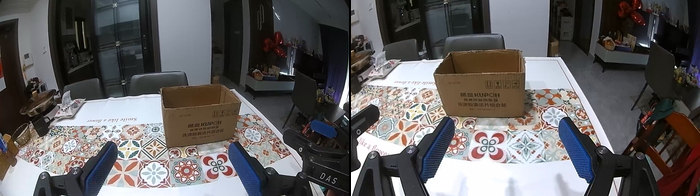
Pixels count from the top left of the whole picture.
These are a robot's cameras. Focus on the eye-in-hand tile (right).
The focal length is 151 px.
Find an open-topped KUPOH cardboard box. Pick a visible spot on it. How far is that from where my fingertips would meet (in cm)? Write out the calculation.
Where the fingertips would meet: at (507, 117), depth: about 12.9 cm
Open-topped KUPOH cardboard box: at (481, 90), depth: about 37.1 cm
Ahead = object depth - fingertip depth = 37.1 - 12.9 = 24.2 cm
Right of the fingertips: about -6.4 cm
Down from the fingertips: about -0.2 cm
Straight-line distance = sqrt(ahead^2 + right^2 + down^2) = sqrt(24.2^2 + (-6.4)^2 + (-0.2)^2) = 25.0 cm
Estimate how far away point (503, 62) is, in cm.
49.1
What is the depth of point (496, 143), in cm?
35.0
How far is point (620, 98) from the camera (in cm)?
150.4
